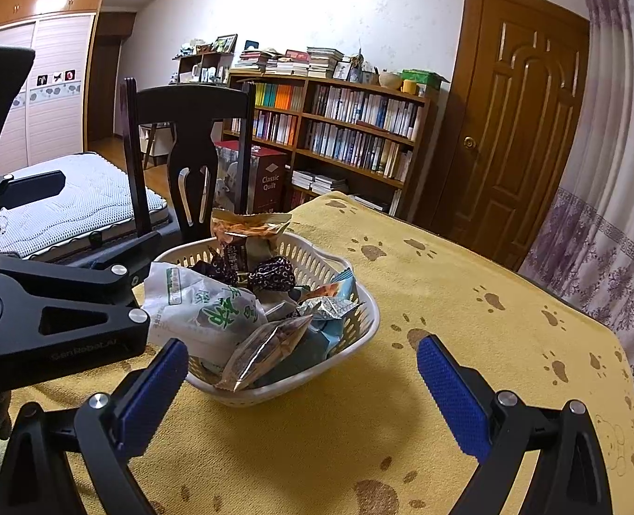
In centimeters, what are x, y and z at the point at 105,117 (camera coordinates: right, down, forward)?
(-379.8, -255.7, 369.9)

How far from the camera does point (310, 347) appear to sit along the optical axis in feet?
0.609

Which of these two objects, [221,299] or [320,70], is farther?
[320,70]

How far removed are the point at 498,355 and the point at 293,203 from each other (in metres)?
1.873

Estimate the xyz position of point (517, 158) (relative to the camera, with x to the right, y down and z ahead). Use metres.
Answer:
(1.181, -0.572, 1.312)

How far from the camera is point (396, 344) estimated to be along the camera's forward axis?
0.298m

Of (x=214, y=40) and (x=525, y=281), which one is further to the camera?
(x=214, y=40)

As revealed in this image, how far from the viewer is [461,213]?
5.342 feet

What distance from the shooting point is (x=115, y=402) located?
0.199 feet

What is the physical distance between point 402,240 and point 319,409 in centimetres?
35.4

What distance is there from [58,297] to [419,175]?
184.7cm

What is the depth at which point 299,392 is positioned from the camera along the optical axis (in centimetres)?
22.8

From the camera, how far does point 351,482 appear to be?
16.6 centimetres

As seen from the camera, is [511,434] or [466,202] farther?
[466,202]

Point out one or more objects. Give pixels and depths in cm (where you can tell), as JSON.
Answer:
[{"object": "clear brown packet", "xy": [268, 351]}, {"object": "yellow paw-print tablecloth", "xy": [469, 300], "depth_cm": 39.3}, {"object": "brown door", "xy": [525, 113], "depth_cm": 117.9}, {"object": "bookshelf", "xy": [352, 127], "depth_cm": 161.9}, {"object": "dark wooden chair", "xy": [193, 136], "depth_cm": 66.4}, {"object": "patterned curtain", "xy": [623, 230]}]

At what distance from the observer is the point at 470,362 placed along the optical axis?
0.945 ft

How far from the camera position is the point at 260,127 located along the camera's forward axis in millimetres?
2071

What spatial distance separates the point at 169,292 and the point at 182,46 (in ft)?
11.513
